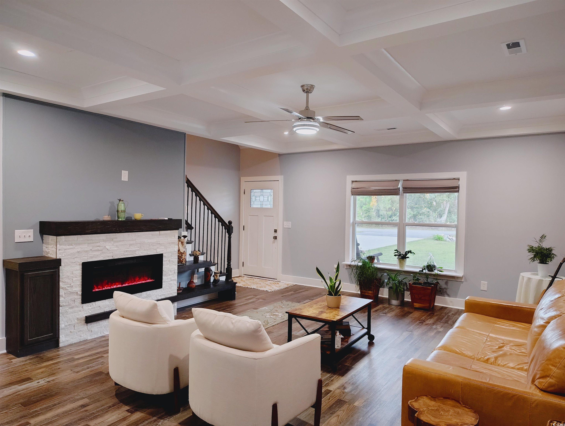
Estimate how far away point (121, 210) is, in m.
4.77
